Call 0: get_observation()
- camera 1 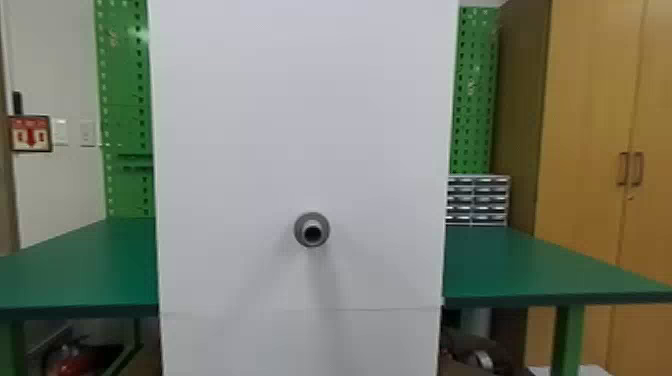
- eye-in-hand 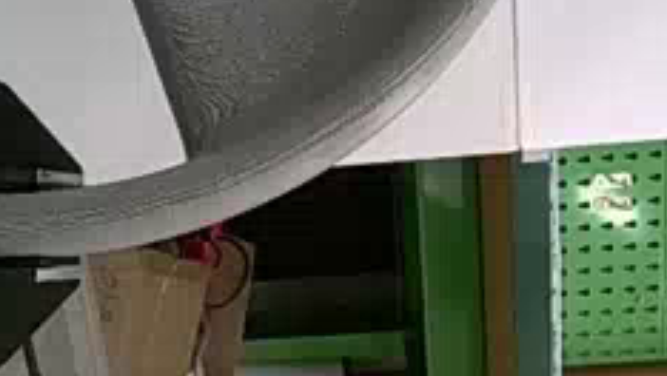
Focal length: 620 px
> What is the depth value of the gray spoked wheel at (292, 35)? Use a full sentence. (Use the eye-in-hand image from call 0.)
The camera sees the gray spoked wheel at (292, 35) at a depth of 6.3 inches.
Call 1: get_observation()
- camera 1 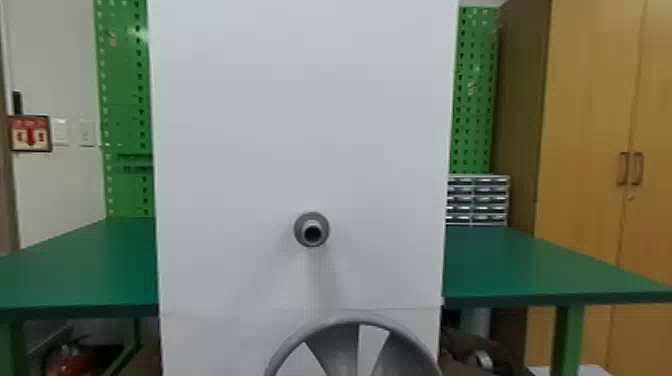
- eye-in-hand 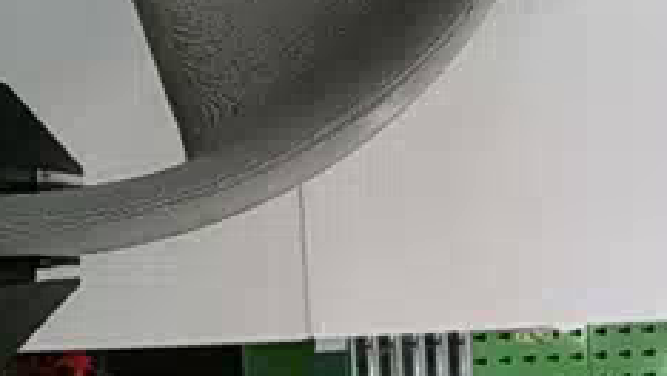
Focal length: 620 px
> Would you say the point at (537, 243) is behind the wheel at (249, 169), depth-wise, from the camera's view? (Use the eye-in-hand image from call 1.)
Yep
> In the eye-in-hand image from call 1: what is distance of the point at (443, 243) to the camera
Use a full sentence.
Along the camera's viewing axis, the point at (443, 243) is 15.0 inches out.
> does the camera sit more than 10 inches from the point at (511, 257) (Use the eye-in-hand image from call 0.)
Yep
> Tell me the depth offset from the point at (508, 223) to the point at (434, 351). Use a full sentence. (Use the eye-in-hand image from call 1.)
Taking the point at (508, 223) as the reference, the point at (434, 351) is farther away by 34.2 inches.
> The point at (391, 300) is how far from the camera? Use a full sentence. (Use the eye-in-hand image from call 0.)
The camera is separated from the point at (391, 300) by 57.6 inches.
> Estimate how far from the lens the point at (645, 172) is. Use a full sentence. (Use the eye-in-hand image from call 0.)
The scene depth at the point at (645, 172) is 51.6 inches.
